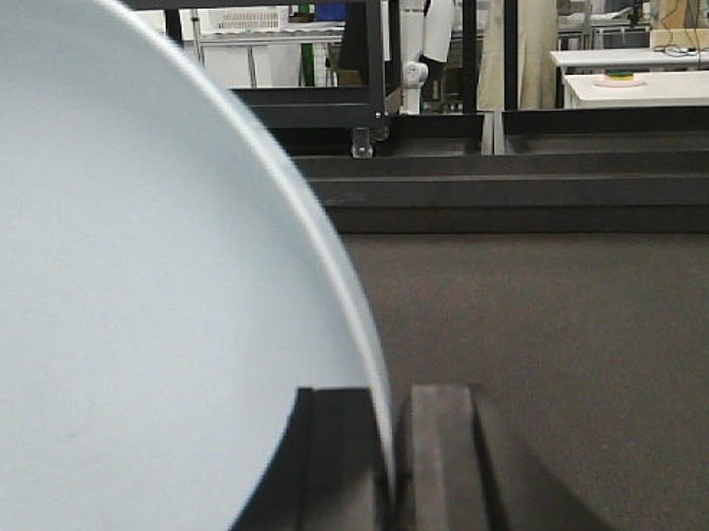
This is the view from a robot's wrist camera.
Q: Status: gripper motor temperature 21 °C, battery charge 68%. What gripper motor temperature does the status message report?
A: The reported gripper motor temperature is 21 °C.
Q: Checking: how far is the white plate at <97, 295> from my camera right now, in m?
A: 0.149 meters
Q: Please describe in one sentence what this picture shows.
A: A pale, smooth object with a curved rim is seen very close to the camera in front of the gripper, above a dark surface, with a black frame and a cluttered workspace in the background.
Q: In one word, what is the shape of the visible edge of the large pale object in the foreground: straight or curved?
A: Curved
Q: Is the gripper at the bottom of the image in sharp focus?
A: No, the gripper appears blurred.
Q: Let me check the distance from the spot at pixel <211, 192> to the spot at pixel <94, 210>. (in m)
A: 0.028 meters
